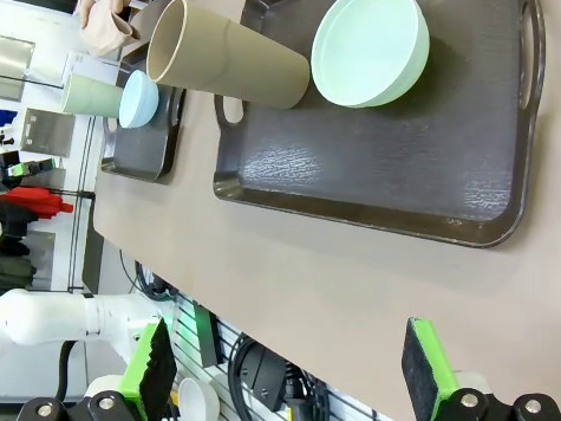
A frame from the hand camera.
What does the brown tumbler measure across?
Approx. 7.1 centimeters
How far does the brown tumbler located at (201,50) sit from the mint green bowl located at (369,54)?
Approx. 15.2 centimeters
